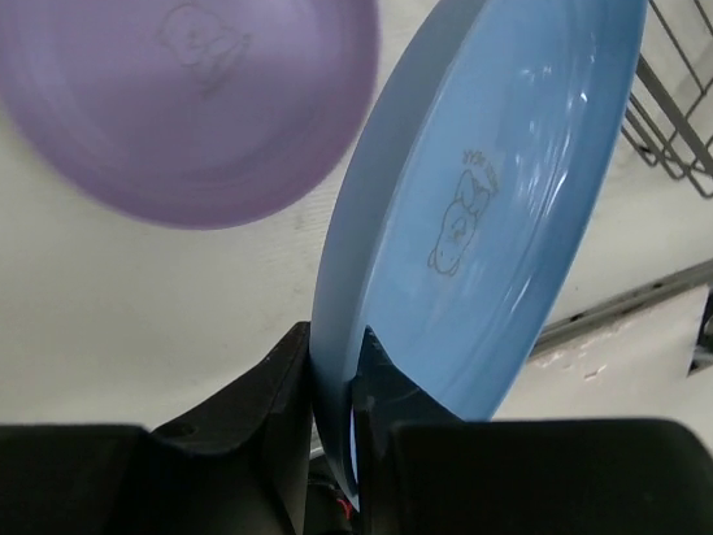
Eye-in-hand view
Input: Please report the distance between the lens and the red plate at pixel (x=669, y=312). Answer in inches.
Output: I can't tell, because I don't see any red plate.
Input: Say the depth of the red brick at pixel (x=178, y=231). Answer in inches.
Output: I can't see the red brick here.
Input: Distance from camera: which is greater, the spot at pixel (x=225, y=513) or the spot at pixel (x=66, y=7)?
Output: Of the spot at pixel (x=225, y=513) and the spot at pixel (x=66, y=7), the camera is farther from the spot at pixel (x=66, y=7).
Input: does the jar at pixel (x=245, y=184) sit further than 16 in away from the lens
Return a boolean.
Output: I can't answer that: there isn't a jar in the photo.
